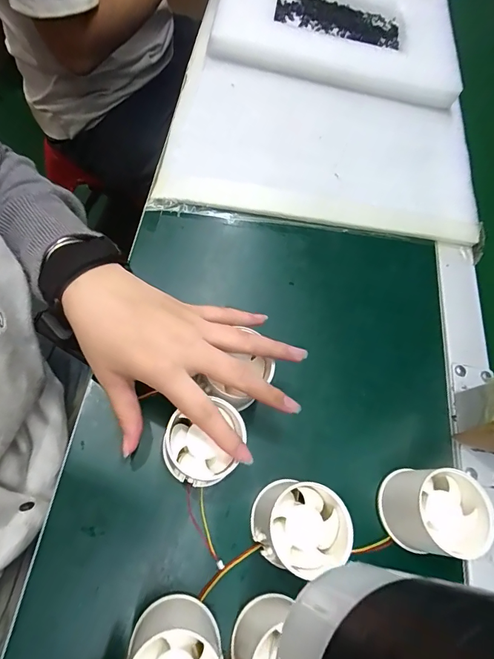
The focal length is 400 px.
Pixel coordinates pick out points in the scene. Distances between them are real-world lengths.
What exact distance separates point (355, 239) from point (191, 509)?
285 mm

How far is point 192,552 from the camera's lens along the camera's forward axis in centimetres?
29.1

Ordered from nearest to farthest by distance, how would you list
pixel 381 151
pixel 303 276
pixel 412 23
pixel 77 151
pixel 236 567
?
pixel 236 567 < pixel 303 276 < pixel 381 151 < pixel 412 23 < pixel 77 151

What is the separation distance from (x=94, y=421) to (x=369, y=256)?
28.8 centimetres

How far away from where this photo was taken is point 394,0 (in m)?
0.492

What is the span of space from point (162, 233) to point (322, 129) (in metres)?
0.223

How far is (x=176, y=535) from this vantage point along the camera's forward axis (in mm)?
292

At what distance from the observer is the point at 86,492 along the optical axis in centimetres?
29.0

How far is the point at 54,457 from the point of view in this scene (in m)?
0.408

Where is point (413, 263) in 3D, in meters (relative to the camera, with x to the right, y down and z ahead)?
(0.163, -0.066, 0.397)

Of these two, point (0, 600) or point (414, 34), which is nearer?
point (0, 600)

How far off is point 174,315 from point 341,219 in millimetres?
230

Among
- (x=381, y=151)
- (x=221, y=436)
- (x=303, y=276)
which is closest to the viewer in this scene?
(x=221, y=436)

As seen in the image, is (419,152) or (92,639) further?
(419,152)

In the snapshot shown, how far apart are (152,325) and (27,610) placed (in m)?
0.203

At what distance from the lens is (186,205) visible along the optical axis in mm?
380

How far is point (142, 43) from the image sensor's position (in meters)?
0.598

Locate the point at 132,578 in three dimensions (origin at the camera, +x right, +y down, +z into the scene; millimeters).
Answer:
(-80, 171, 285)

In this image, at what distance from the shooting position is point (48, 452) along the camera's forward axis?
1.323 feet

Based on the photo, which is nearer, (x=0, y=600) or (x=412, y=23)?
(x=0, y=600)

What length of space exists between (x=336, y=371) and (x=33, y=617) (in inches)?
10.88

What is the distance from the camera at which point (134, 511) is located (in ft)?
0.963

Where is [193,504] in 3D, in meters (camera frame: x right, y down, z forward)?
(-0.039, 0.124, 0.293)
